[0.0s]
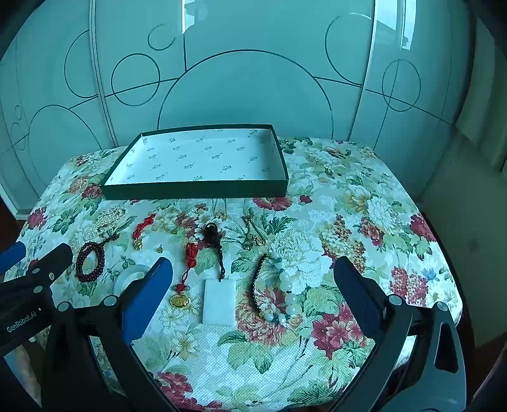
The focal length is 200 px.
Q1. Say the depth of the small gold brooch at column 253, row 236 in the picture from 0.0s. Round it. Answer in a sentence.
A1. The camera sees the small gold brooch at column 253, row 236 in the picture from 0.0s at a depth of 10 in.

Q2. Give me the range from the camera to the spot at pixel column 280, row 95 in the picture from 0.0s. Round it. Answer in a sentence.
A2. The camera sees the spot at pixel column 280, row 95 in the picture from 0.0s at a depth of 17 in.

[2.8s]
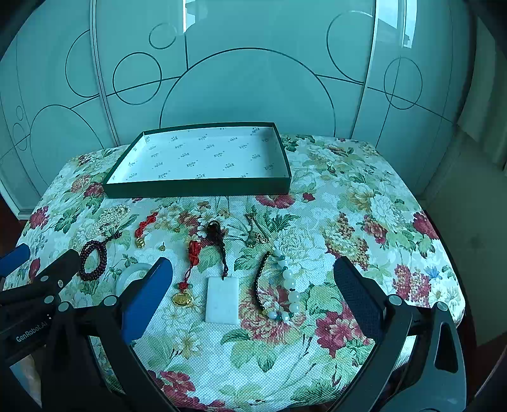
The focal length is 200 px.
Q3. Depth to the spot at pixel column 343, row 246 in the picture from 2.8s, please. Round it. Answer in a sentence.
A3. The camera is separated from the spot at pixel column 343, row 246 in the picture from 2.8s by 10 in.

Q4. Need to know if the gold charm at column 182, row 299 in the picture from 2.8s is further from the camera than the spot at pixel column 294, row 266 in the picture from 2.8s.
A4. no

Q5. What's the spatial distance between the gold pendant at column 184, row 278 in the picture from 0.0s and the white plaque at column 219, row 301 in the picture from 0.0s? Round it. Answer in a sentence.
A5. From the gold pendant at column 184, row 278 in the picture from 0.0s to the white plaque at column 219, row 301 in the picture from 0.0s it is 2 in.

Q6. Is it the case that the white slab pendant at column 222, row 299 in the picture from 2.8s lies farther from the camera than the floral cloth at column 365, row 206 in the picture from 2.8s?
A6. no

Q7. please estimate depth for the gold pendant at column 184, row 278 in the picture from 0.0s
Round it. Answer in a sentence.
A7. From where the picture was taken, the gold pendant at column 184, row 278 in the picture from 0.0s is about 8 in away.

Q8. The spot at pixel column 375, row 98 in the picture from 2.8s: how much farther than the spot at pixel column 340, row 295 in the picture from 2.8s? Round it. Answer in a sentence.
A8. How much farther the spot at pixel column 375, row 98 in the picture from 2.8s is than the spot at pixel column 340, row 295 in the picture from 2.8s from the camera: 10 in.

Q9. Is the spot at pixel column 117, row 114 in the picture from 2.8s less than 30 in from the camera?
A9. yes

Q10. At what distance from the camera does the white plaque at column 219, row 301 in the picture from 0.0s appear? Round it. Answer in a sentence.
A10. The camera is separated from the white plaque at column 219, row 301 in the picture from 0.0s by 8 in.

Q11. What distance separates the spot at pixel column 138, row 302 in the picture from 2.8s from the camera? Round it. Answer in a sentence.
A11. Looking through the camera, the spot at pixel column 138, row 302 in the picture from 2.8s is about 3 in away.

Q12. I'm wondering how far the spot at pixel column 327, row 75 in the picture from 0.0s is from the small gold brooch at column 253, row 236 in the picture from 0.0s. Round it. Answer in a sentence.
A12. A straight line from the small gold brooch at column 253, row 236 in the picture from 0.0s to the spot at pixel column 327, row 75 in the picture from 0.0s would be 17 in long.

